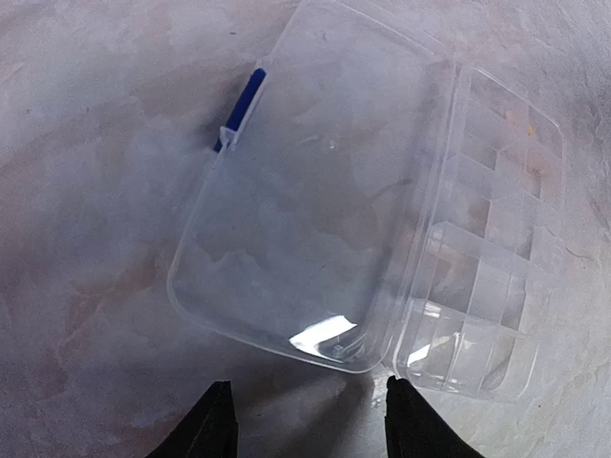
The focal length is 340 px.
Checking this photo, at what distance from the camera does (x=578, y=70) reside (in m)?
0.16

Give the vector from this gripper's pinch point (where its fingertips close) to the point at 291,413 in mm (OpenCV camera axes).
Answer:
(-6, 9, 5)

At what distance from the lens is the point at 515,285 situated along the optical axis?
12.2 cm

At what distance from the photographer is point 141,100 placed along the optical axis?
107 millimetres

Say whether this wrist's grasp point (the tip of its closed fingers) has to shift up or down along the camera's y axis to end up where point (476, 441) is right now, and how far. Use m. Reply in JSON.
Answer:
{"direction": "down", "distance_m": 0.037}

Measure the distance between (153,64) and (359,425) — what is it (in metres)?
0.15

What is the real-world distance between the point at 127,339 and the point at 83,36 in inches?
4.90

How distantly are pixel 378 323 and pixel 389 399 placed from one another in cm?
2.6

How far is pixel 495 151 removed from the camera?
131 millimetres

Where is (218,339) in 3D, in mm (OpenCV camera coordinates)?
(-27, 34, 99)

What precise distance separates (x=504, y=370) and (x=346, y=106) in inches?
4.92

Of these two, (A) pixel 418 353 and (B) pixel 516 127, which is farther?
(B) pixel 516 127

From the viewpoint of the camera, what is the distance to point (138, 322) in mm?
95

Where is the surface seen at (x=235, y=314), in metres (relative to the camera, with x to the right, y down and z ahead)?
(-0.022, 0.026, 0.101)

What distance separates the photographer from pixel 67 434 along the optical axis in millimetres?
82

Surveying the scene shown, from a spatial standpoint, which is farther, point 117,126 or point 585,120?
point 585,120

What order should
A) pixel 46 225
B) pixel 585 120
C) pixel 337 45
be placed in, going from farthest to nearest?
pixel 585 120, pixel 337 45, pixel 46 225

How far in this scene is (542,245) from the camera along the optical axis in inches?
5.07

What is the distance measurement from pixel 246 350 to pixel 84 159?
8.6 cm

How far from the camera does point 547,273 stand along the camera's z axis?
0.13m

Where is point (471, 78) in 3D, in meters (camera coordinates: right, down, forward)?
(0.078, -0.072, 0.136)

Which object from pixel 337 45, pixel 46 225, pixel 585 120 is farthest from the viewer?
pixel 585 120

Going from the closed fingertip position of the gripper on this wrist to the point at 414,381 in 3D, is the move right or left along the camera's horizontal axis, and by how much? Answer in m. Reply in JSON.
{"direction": "right", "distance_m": 0.037}

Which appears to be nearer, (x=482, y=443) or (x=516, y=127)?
(x=482, y=443)

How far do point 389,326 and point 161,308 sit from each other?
0.07 m

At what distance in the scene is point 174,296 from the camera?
3.89 inches

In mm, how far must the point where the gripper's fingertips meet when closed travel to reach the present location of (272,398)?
14
